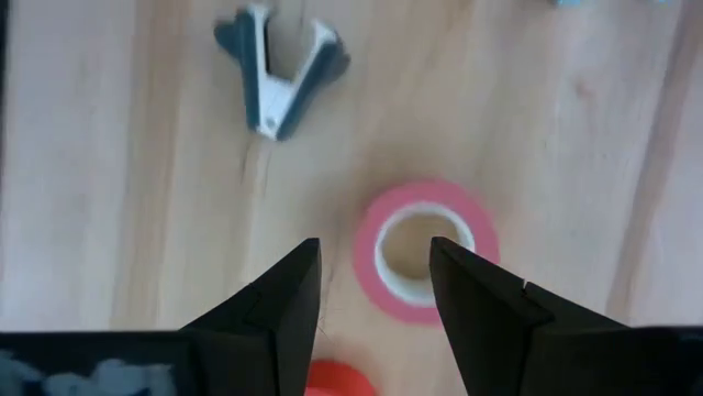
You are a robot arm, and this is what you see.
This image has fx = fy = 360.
the pink tape roll at x=401, y=295 separation from fingertips (centimetres): 5.2
